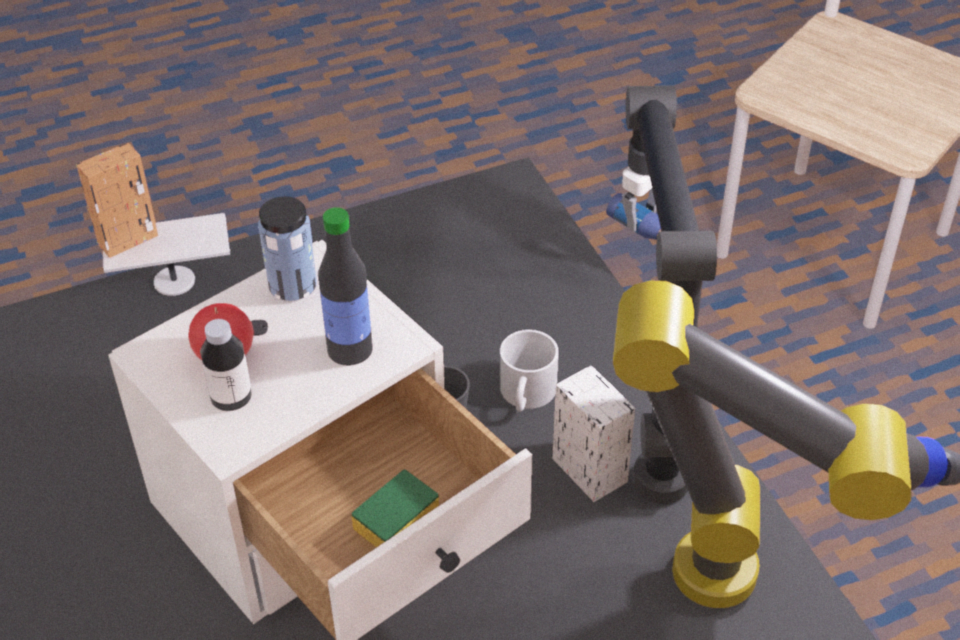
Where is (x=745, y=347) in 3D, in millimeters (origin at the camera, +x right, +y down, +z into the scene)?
(584, 60, 3125)

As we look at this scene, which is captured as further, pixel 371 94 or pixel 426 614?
pixel 371 94

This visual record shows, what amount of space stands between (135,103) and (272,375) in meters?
2.15

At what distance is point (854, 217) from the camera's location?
342.1 cm

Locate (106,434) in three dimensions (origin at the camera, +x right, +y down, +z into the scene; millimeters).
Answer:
(-569, 174, 2164)

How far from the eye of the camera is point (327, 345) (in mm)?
1829

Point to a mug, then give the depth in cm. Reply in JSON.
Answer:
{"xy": [528, 358], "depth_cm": 223.6}

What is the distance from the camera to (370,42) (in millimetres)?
3950

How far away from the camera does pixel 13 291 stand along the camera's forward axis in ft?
10.73

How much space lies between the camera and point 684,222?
1823 millimetres

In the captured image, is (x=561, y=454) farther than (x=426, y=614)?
Yes

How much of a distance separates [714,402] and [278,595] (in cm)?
66.8

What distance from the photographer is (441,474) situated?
1.89 m

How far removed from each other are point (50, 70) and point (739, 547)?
8.878 ft

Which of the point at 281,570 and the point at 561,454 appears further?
the point at 561,454

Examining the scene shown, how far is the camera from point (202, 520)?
1.88m

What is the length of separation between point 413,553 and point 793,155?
7.209ft

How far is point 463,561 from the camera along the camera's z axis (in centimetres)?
178.8

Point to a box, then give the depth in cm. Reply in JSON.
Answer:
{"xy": [592, 433], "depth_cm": 197.2}
